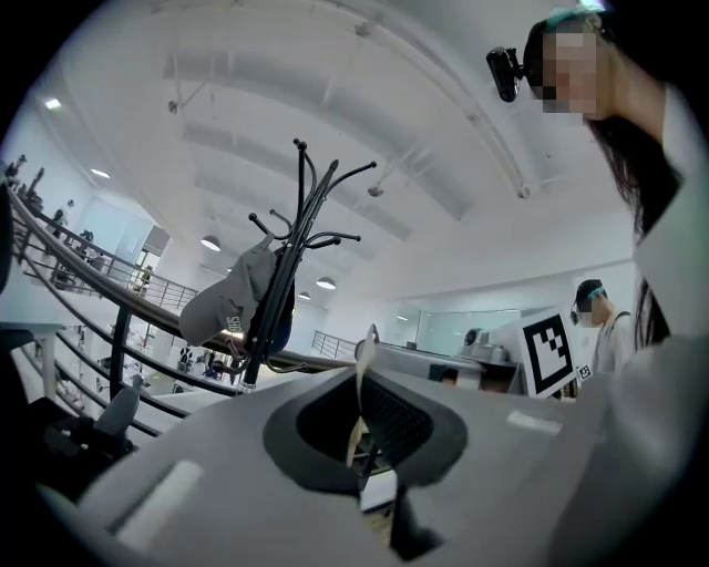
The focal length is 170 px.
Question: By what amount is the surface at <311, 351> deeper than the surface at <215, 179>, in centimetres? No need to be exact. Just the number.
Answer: 290

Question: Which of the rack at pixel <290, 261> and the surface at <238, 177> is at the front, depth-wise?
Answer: rack at pixel <290, 261>

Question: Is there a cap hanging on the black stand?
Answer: Yes, a grey one

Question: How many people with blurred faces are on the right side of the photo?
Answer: Two

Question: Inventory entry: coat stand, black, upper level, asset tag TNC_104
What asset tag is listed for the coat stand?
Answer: TNC_104

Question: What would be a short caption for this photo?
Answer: Fisheye view of a coat stand by a railing

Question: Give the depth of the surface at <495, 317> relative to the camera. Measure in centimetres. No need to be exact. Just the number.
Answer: 331

